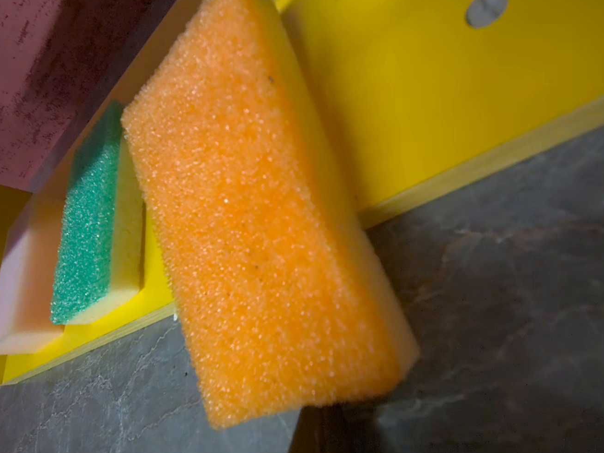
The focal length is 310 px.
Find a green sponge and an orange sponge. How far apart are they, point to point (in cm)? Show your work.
Green sponge: pixel (101, 236), depth ≈ 15.9 cm
Orange sponge: pixel (298, 332), depth ≈ 8.0 cm
Offset across the image ≈ 10.8 cm
Depth offset = 15.9 − 8.0 = 7.9 cm
Distance = √(offset across the image² + depth offset²) = √(10.8² + 7.9²) = 13.4 cm
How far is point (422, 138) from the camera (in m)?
0.09
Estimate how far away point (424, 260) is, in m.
0.09
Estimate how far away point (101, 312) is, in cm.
17.5
